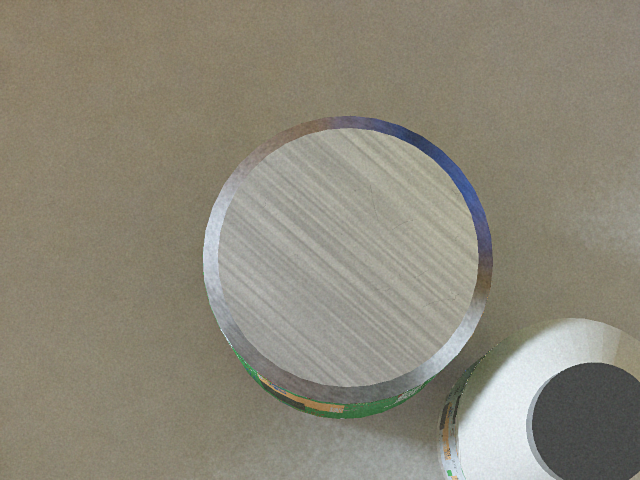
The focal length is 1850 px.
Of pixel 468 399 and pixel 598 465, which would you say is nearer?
pixel 598 465

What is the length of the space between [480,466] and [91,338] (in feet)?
0.505

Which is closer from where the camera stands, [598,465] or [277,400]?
[598,465]

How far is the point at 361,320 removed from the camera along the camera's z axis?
46.6 cm

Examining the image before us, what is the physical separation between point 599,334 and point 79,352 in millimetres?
177

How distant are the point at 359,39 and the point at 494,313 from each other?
97 mm

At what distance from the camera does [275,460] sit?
0.571 meters

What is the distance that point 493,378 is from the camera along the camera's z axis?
47.5cm

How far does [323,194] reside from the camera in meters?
0.471

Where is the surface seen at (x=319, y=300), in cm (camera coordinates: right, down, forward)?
(0.0, 1.5, 46.7)

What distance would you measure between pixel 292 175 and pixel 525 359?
2.97 inches

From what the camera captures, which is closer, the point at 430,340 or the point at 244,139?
the point at 430,340

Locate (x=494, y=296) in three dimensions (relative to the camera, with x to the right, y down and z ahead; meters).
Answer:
(0.054, 0.018, 0.578)

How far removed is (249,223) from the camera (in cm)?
47.0

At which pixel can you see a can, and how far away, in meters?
[347, 264], 0.468 meters

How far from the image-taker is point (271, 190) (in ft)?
1.545

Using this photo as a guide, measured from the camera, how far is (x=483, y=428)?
47.2 centimetres

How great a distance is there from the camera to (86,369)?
57.5cm
